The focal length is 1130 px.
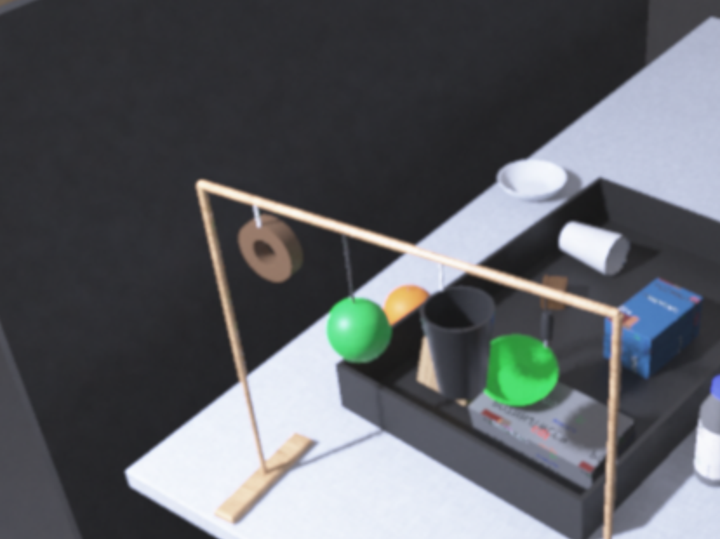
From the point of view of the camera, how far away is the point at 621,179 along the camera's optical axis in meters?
1.94

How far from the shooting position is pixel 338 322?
1138 mm

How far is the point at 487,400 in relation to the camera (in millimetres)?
1440

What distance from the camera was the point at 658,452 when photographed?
1.36m

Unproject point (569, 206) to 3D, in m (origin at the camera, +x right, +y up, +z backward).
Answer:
(0.331, 0.101, -1.765)

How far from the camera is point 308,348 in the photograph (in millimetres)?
1644

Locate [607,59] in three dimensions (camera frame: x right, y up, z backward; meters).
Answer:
(0.555, 0.471, -2.500)

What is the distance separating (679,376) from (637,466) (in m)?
0.23

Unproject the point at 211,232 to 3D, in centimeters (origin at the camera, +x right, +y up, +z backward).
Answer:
(-15.5, 3.9, -121.8)

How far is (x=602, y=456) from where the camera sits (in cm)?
133.4

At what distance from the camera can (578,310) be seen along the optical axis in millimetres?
1646

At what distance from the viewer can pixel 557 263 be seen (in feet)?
5.74

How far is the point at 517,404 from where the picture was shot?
1385 millimetres

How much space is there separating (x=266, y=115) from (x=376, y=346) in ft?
2.19
